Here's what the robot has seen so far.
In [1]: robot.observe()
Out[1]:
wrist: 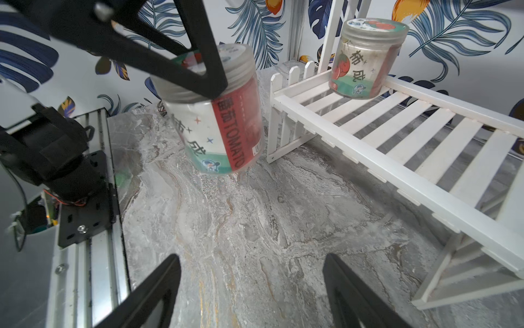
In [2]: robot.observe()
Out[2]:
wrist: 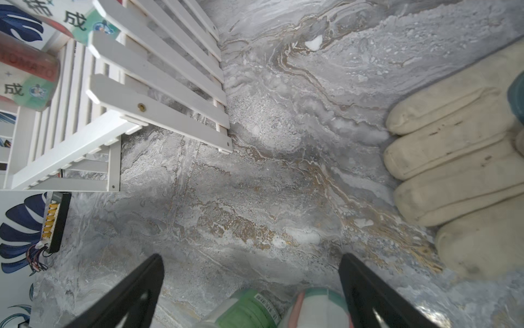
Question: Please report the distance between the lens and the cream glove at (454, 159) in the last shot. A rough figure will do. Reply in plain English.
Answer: The cream glove at (454, 159) in the last shot sits 154 mm from the camera.

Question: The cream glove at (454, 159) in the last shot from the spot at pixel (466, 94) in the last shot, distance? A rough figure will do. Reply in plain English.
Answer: The 3D distance between the cream glove at (454, 159) in the last shot and the spot at pixel (466, 94) in the last shot comes to 52 mm.

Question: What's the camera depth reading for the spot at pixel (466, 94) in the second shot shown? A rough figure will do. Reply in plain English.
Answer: From where the picture was taken, the spot at pixel (466, 94) in the second shot shown is about 155 mm away.

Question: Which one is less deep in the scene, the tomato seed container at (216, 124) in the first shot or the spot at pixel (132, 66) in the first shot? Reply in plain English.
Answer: Of the tomato seed container at (216, 124) in the first shot and the spot at pixel (132, 66) in the first shot, the lower depth value goes to the spot at pixel (132, 66) in the first shot.

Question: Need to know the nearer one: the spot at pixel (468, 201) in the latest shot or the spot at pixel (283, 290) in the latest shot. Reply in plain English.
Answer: When the spot at pixel (468, 201) in the latest shot and the spot at pixel (283, 290) in the latest shot are compared by distance to the camera, the closer is the spot at pixel (468, 201) in the latest shot.

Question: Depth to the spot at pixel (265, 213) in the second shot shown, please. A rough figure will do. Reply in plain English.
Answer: The spot at pixel (265, 213) in the second shot shown lies at roughly 235 mm from the camera.

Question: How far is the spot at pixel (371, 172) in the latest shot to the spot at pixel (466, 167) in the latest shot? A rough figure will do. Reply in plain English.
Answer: In the real scene, the spot at pixel (371, 172) in the latest shot and the spot at pixel (466, 167) in the latest shot are separated by 65 mm, point to point.

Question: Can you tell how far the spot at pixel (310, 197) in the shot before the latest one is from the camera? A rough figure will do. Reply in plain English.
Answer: By my estimate, the spot at pixel (310, 197) in the shot before the latest one is 336 mm from the camera.

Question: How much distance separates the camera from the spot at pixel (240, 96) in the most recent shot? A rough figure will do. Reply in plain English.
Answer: The depth of the spot at pixel (240, 96) in the most recent shot is 282 mm.

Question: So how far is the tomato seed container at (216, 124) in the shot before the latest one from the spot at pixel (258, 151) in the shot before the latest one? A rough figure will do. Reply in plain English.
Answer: The direct distance between the tomato seed container at (216, 124) in the shot before the latest one and the spot at pixel (258, 151) in the shot before the latest one works out to 56 mm.

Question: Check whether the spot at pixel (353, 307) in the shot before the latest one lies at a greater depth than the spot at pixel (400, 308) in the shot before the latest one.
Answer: no

